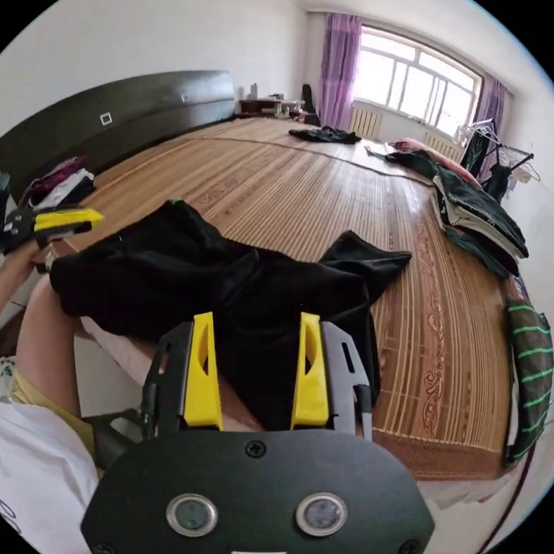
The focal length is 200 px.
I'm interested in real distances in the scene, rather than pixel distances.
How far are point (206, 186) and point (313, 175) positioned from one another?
0.371m

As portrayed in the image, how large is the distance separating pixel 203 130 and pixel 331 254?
4.983 feet

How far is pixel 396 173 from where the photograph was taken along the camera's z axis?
2.521 feet

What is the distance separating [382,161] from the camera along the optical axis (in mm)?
909

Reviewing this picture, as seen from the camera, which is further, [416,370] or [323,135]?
[323,135]

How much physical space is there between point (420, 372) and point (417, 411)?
58mm

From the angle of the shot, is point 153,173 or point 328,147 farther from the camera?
point 328,147

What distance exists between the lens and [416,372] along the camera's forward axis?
23.0cm

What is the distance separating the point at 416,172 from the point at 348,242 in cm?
81.4

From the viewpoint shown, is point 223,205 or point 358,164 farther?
point 358,164

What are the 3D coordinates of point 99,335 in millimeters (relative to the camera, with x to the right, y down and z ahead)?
(-342, 109, 272)

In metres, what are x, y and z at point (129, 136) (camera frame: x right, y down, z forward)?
(-0.940, -0.949, 0.875)

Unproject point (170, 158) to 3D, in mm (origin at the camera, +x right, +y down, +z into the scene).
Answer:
(-487, -569, 754)

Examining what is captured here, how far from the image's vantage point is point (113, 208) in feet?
1.592

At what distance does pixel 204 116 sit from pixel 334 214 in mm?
1717

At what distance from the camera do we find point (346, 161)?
2.645 feet

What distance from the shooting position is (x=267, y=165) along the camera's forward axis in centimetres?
68.8

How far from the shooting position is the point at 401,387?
8.70 inches

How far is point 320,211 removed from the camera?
51.0 cm

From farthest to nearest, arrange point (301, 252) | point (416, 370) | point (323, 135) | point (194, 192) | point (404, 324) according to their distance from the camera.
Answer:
point (323, 135) > point (194, 192) > point (301, 252) > point (404, 324) > point (416, 370)

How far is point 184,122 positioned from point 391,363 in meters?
1.909

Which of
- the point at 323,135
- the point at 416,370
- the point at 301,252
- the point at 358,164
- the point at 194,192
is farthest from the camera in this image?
the point at 323,135

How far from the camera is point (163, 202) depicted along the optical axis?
505 millimetres
